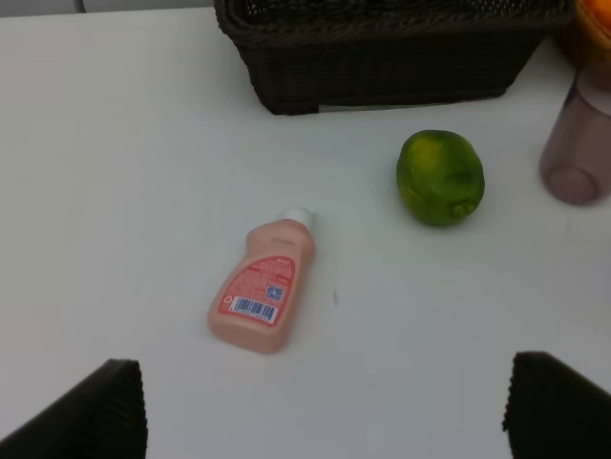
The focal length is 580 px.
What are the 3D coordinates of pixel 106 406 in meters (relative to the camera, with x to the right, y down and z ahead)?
(-0.036, 0.030, 0.102)

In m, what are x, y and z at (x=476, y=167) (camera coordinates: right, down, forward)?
(0.120, -0.047, 0.420)

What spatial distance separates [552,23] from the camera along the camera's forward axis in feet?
1.452

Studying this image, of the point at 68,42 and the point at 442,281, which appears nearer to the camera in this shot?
the point at 442,281

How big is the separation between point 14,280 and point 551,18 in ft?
1.431

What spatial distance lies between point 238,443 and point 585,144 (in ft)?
1.025

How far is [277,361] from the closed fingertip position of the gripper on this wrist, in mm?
263

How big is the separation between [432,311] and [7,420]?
0.280 metres

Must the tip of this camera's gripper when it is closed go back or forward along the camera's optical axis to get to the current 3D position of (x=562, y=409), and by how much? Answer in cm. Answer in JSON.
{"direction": "back", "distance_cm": 2.5}

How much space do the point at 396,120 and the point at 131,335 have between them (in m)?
0.293

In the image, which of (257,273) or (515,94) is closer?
(257,273)

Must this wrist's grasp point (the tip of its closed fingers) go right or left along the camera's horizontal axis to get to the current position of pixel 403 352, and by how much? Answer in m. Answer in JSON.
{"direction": "right", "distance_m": 0.058}

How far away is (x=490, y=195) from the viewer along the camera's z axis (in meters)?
0.471

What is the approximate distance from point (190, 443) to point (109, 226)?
18.4 centimetres

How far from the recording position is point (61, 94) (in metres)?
0.540

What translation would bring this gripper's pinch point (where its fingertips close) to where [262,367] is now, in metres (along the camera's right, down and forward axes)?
(-0.035, 0.058, 0.254)

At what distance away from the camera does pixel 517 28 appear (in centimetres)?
44.3

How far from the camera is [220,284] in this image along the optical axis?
417 millimetres

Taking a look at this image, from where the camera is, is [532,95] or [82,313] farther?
[532,95]

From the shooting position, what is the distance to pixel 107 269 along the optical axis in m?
0.423

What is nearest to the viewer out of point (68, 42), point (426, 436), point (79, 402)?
point (79, 402)

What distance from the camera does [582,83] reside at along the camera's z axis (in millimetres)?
409

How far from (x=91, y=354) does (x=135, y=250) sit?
0.085 meters

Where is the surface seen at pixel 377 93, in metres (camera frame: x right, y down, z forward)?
(0.059, -0.122, 0.509)

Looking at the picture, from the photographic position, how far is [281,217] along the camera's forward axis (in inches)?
16.89

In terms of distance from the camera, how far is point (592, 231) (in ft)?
1.476

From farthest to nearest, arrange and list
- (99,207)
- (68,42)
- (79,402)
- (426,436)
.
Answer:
(68,42)
(99,207)
(426,436)
(79,402)
